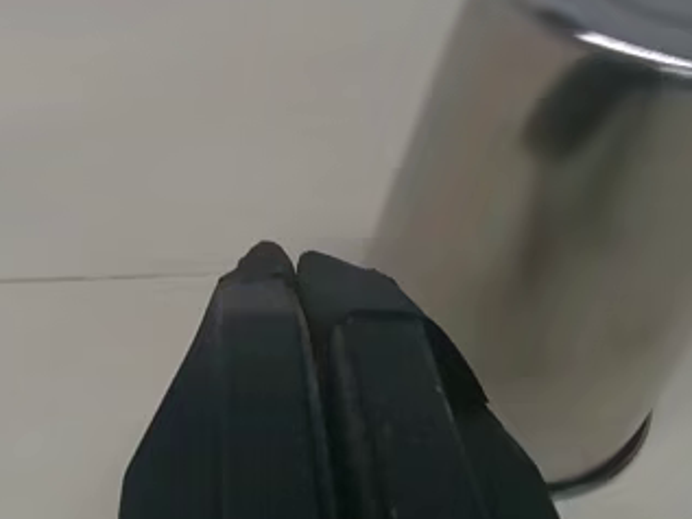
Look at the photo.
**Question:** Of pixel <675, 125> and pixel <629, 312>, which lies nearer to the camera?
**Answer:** pixel <675, 125>

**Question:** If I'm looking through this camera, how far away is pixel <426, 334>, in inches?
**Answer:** 3.0 inches

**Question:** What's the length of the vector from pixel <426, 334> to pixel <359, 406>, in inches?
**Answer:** 0.5 inches

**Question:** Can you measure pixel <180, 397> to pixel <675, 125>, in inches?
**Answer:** 2.8 inches

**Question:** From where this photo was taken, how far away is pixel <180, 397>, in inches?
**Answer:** 2.8 inches

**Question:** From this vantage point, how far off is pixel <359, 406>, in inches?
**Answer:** 2.6 inches

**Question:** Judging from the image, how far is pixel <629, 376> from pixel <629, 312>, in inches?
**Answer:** 0.6 inches

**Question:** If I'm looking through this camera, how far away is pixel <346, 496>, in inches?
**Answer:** 2.5 inches

